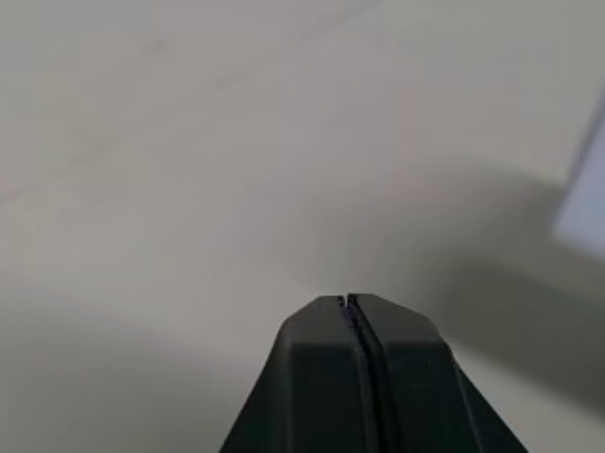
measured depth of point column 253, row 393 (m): 0.08
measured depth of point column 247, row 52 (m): 0.27
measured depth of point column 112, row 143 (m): 0.23
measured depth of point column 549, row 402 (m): 0.17
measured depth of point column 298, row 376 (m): 0.07
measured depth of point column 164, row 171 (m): 0.22
